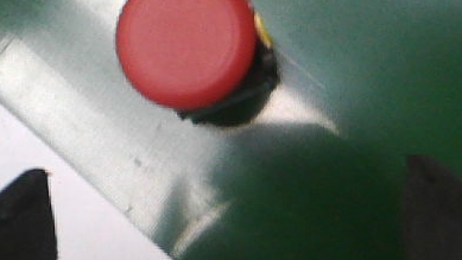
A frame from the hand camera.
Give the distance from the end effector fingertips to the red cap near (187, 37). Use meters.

Around 0.043 m.

